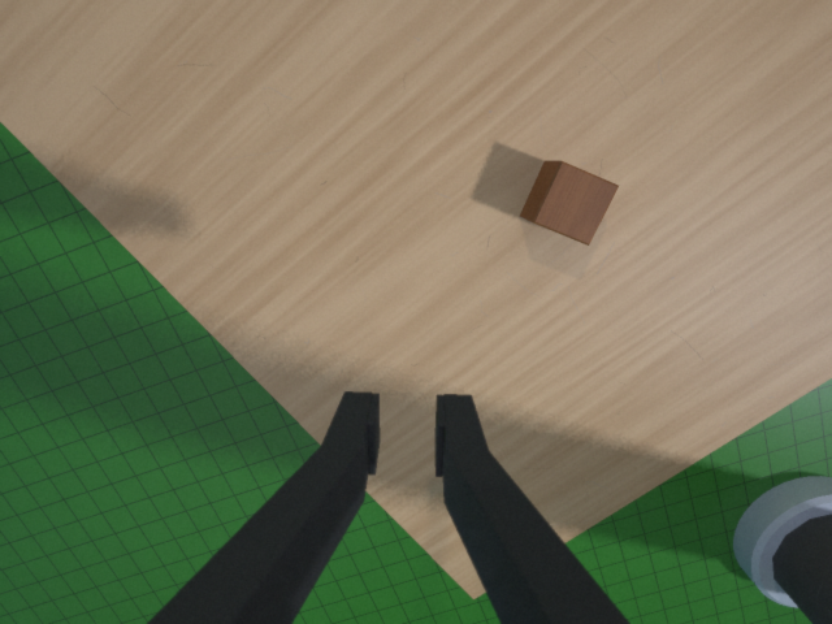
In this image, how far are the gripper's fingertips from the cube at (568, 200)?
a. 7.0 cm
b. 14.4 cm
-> b
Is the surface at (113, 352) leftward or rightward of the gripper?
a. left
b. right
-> a
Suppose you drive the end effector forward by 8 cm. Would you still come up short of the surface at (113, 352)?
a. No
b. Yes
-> b
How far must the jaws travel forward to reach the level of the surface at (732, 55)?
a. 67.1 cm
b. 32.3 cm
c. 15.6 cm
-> c
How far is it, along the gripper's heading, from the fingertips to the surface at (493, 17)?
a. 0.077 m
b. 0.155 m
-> b
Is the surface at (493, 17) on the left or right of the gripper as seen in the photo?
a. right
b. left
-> a
